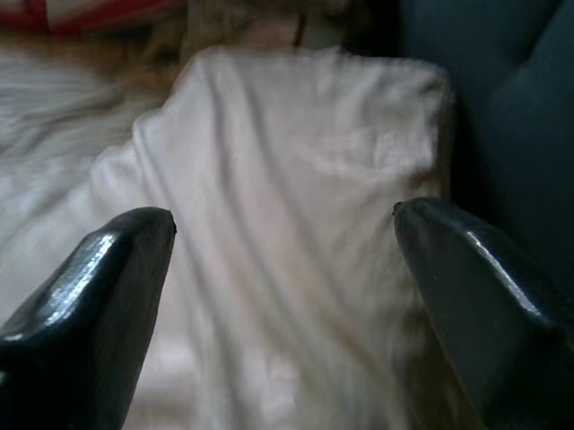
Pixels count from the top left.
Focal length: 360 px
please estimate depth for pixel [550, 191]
Roughly 0.340 meters.

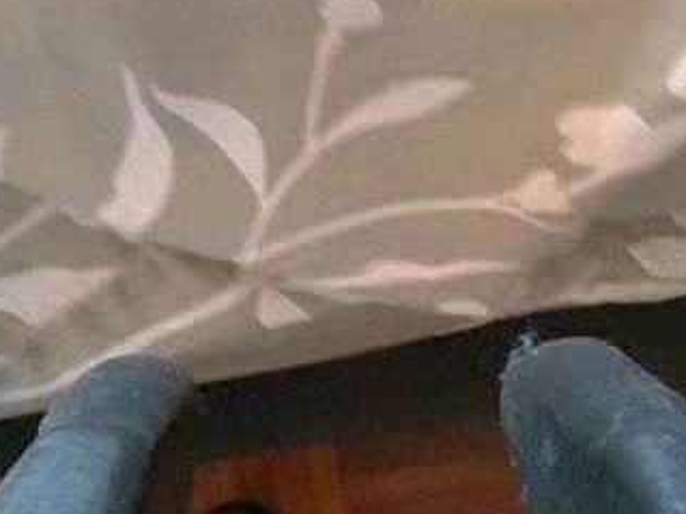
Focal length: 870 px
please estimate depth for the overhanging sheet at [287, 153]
Roughly 0.184 meters.

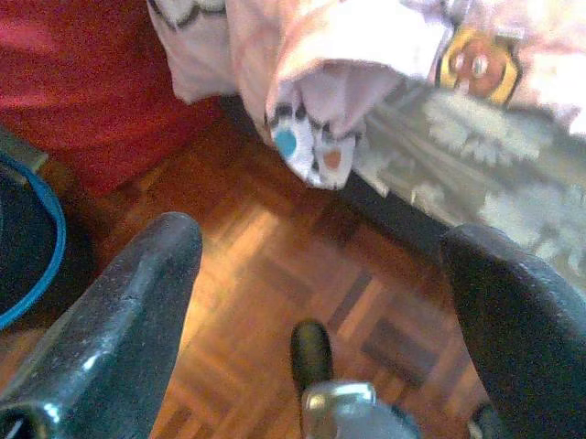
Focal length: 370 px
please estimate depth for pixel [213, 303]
Roughly 0.685 meters.

